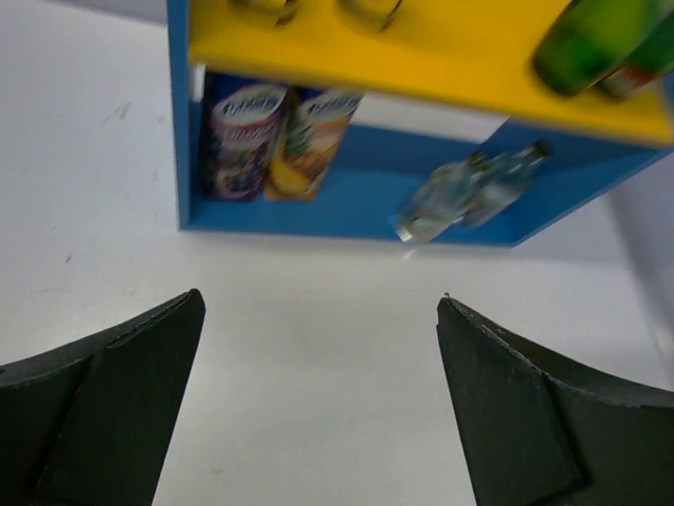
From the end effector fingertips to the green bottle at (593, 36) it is 0.348 m.
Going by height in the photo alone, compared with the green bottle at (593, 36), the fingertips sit lower.
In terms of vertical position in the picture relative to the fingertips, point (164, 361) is further down.
